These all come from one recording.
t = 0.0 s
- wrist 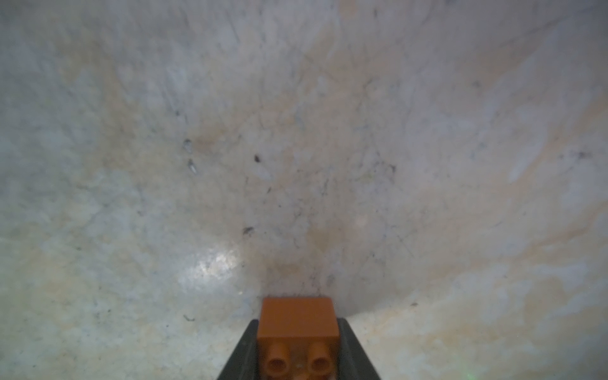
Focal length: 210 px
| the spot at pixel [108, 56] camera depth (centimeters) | 7 |
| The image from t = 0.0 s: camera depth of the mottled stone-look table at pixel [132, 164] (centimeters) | 8 |
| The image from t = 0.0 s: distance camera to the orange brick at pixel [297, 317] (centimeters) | 8 |
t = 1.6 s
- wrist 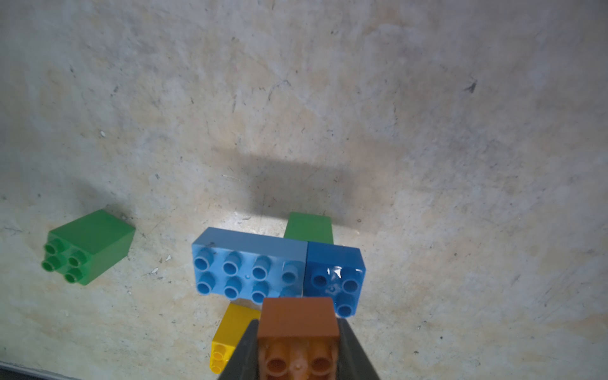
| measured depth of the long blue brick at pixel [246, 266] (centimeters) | 12 |
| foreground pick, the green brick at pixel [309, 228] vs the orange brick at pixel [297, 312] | orange brick |
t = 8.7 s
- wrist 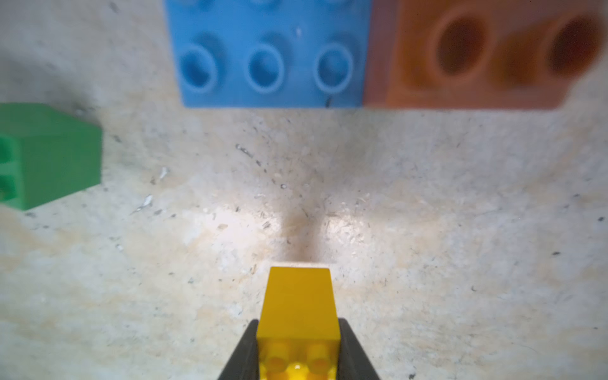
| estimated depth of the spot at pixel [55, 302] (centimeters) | 17 |
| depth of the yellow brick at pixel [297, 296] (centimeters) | 9 |
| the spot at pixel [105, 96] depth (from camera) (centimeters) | 11 |
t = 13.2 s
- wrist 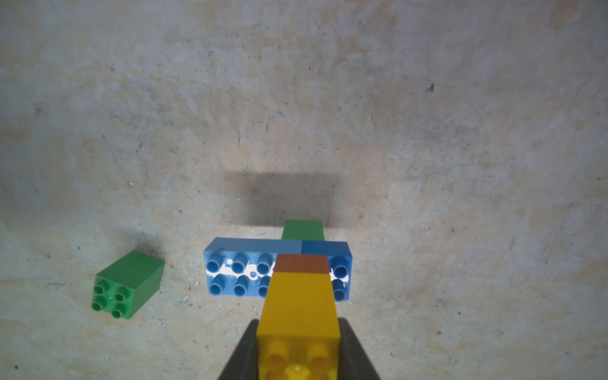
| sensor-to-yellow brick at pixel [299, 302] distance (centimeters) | 9 |
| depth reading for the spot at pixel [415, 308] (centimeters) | 21 |
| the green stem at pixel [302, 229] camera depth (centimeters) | 17 |
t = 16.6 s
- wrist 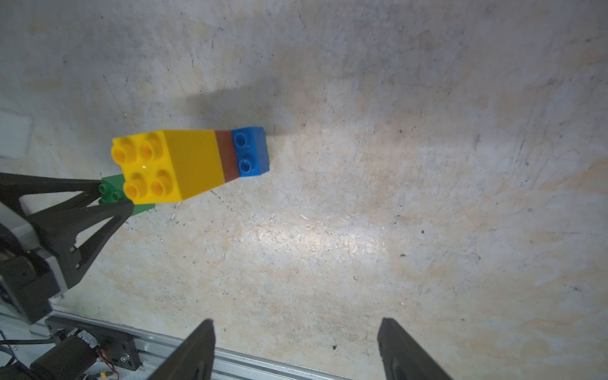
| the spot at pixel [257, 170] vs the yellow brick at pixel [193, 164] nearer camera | yellow brick at pixel [193, 164] |
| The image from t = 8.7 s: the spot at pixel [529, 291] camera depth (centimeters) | 15 |
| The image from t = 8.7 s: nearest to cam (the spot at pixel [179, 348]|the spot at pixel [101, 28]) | spot at pixel [101, 28] |
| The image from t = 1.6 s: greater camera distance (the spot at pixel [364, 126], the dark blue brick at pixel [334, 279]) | spot at pixel [364, 126] |
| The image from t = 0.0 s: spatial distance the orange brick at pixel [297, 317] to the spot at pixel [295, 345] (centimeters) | 1 |
